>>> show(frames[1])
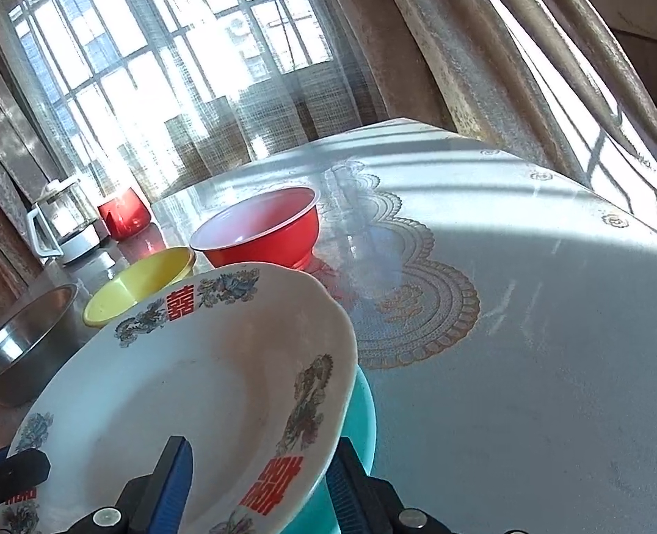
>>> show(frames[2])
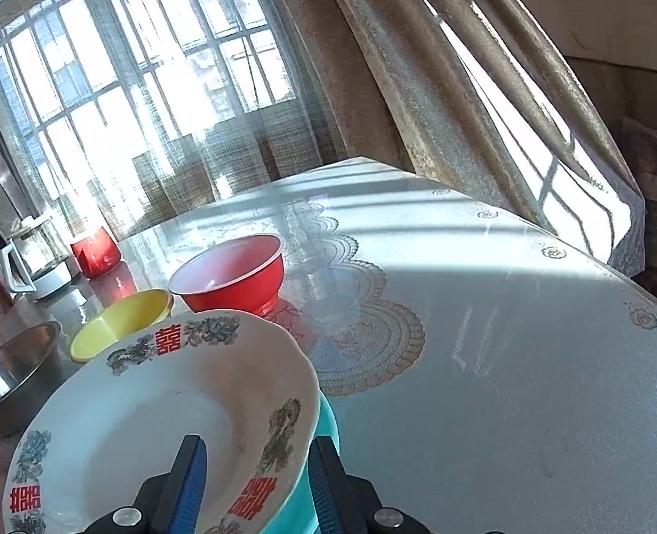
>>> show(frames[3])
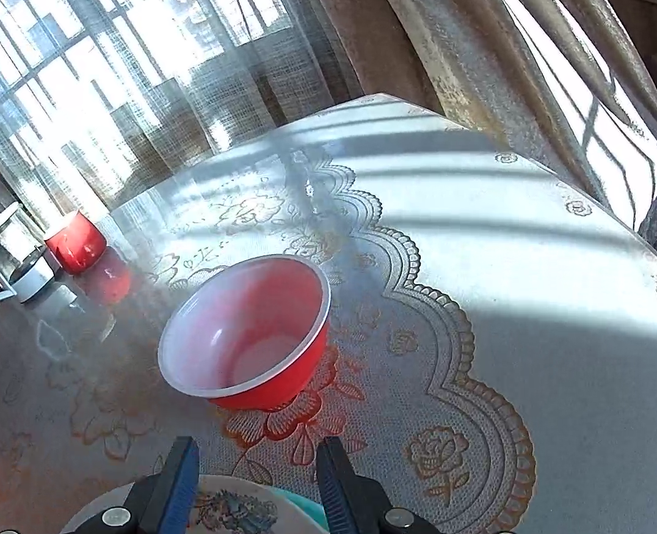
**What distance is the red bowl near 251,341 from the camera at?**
Approximately 10.8 in

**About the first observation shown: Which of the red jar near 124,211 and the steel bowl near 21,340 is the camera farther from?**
The red jar

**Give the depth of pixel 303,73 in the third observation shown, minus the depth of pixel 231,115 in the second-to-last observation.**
-6.9 in

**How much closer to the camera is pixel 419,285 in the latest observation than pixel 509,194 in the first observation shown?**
2.8 in

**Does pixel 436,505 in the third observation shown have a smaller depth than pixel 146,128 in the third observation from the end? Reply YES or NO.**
YES

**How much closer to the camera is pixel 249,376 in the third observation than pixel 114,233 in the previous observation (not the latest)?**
33.2 in

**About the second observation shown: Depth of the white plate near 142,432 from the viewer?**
Approximately 7.8 in

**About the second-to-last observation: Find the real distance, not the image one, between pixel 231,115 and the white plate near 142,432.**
Approximately 42.8 in

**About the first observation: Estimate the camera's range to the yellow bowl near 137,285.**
Approximately 13.5 in

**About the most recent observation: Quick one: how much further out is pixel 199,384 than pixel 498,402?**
Approximately 1.2 in

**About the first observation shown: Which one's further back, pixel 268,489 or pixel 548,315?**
Pixel 548,315

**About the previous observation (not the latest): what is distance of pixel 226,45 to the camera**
Approximately 40.5 in

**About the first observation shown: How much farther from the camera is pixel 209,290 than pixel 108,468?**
Approximately 2.5 in

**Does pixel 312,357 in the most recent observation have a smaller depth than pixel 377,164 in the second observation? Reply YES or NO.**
YES

